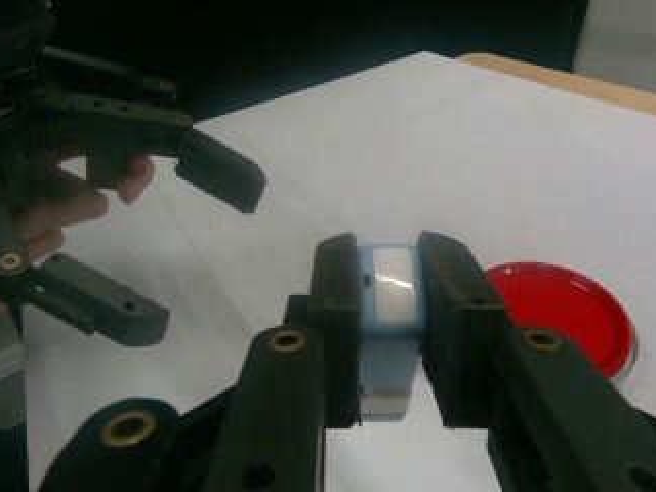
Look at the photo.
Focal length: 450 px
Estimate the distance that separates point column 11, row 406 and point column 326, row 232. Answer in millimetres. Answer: 1066 millimetres
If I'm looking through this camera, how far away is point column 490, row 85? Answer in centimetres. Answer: 46.9 centimetres
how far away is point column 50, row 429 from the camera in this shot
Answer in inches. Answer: 8.3 inches
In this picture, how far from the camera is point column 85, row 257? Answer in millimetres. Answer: 315 millimetres
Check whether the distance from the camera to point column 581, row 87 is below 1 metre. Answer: yep
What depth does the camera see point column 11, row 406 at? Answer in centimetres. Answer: 101.5 centimetres
